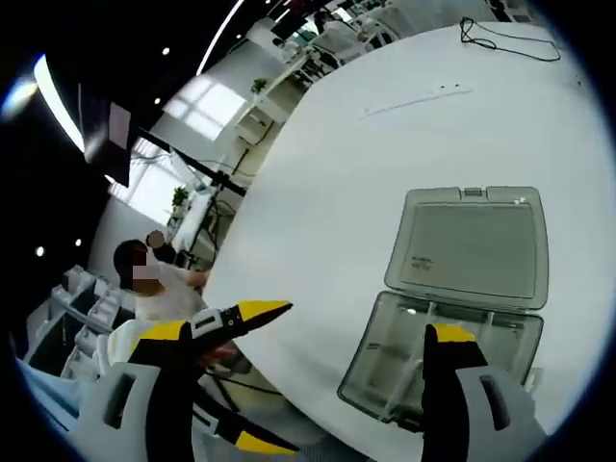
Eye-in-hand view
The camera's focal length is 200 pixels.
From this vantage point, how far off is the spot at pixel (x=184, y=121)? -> That's 3.474 metres.
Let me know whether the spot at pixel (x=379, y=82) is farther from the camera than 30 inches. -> no
